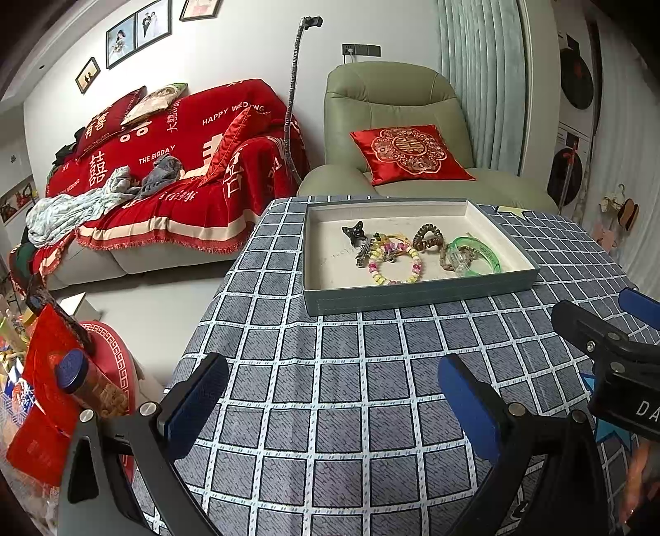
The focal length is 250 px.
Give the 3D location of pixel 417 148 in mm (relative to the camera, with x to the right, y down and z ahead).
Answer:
(337, -533, 878)

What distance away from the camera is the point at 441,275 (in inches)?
11.40

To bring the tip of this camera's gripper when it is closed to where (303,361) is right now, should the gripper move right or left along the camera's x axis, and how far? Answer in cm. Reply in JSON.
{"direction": "left", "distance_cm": 2.6}

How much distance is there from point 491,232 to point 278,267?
12.88 inches

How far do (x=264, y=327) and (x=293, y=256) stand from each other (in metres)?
0.121

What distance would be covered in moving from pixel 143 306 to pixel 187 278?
30.2cm

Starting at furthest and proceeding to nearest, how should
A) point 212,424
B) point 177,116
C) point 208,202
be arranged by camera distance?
point 177,116 → point 208,202 → point 212,424

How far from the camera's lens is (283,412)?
0.181 meters

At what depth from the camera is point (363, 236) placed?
35.4 centimetres

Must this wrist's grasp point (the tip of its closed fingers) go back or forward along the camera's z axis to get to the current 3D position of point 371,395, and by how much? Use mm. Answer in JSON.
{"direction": "forward", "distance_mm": 57}

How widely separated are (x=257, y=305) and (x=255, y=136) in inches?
36.69

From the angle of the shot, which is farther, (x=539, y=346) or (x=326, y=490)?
(x=539, y=346)

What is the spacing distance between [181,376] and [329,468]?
0.158 metres

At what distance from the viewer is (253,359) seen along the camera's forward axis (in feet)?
0.732

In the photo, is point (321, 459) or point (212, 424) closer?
point (321, 459)

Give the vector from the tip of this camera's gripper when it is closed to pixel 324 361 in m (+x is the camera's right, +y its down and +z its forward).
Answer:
(-0.008, 0.035, 0.087)

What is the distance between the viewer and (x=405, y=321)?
244 mm

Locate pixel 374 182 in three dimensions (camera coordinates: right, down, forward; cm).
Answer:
(15.3, -36.9, 88.0)

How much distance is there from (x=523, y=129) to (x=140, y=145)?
7.325 feet

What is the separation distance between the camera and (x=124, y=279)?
1266mm

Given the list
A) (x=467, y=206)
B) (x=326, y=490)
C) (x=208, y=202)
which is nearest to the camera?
(x=326, y=490)

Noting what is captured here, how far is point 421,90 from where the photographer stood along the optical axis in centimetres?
98.6

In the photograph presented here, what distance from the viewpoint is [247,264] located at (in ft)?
1.059

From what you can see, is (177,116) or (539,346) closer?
(539,346)

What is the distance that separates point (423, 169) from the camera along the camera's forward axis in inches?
33.17

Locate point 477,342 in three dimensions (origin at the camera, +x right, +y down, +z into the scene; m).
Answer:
(0.142, 0.059, 0.216)

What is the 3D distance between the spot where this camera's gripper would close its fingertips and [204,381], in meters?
0.069
